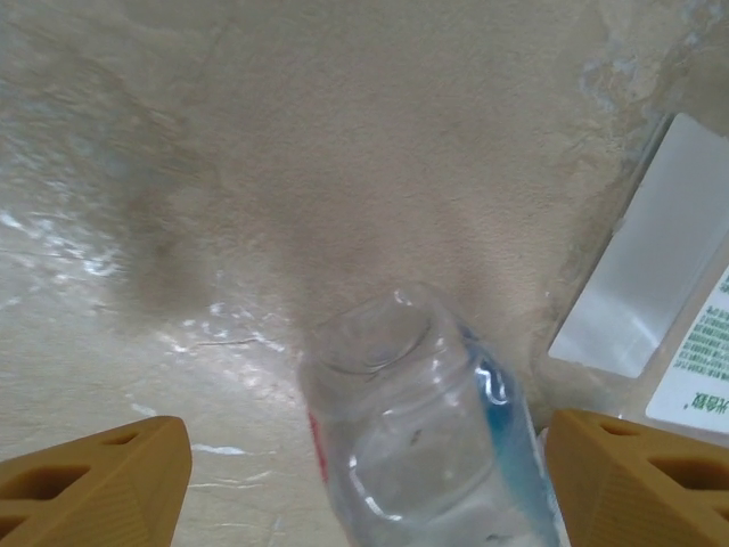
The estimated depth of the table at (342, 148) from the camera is 11.7 centimeters.
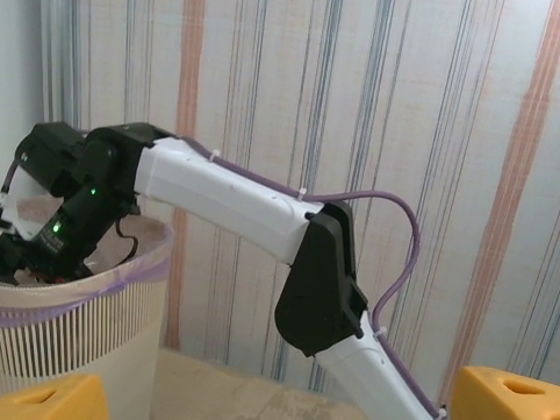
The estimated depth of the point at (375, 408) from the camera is 43.0 centimeters.
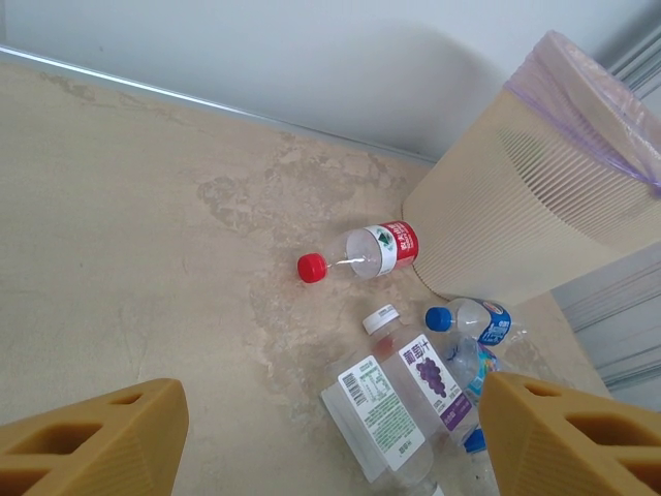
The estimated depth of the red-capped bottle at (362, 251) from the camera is 47.8 centimeters.
